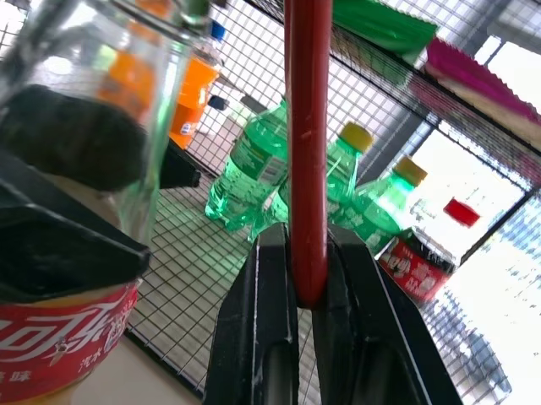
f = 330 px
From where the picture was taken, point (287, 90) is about 7 cm away.
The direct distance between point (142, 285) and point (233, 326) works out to 18 cm.
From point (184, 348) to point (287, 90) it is 18 cm.
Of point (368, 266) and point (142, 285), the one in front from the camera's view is point (368, 266).
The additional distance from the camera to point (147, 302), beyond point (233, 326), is 15 cm.
